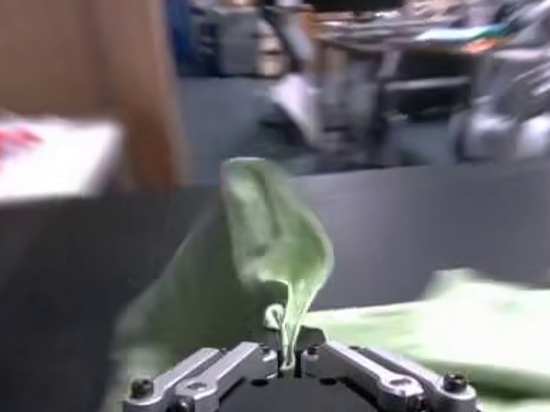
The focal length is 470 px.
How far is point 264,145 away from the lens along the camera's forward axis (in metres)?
3.480

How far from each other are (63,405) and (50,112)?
1.216m

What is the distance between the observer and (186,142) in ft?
12.056

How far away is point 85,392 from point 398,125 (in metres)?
3.718

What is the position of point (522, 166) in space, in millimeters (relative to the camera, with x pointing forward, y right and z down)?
(656, 341, -54)

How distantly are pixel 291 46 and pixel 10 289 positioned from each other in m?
3.580

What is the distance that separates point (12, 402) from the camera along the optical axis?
307 mm

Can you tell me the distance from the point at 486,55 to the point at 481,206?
1327 millimetres

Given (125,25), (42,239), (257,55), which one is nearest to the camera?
(42,239)

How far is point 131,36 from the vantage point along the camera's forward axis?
1.078 m

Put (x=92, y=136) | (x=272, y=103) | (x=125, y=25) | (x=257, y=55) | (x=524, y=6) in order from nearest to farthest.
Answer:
(x=92, y=136)
(x=125, y=25)
(x=524, y=6)
(x=272, y=103)
(x=257, y=55)

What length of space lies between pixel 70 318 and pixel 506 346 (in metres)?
0.337

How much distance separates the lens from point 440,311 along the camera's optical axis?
0.361 metres

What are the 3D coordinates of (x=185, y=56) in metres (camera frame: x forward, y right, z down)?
(7.102, -1.346, -2.233)

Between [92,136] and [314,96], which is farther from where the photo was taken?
[314,96]

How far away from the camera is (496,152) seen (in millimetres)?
2811

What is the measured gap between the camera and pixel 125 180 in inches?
47.63

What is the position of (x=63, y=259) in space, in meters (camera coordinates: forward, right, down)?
(0.485, -0.221, 0.056)

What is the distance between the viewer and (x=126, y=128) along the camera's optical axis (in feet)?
3.926

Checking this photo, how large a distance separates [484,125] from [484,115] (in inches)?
7.19

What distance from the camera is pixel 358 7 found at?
214.0cm

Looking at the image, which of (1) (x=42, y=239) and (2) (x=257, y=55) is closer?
(1) (x=42, y=239)

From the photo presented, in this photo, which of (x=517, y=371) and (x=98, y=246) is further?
(x=98, y=246)
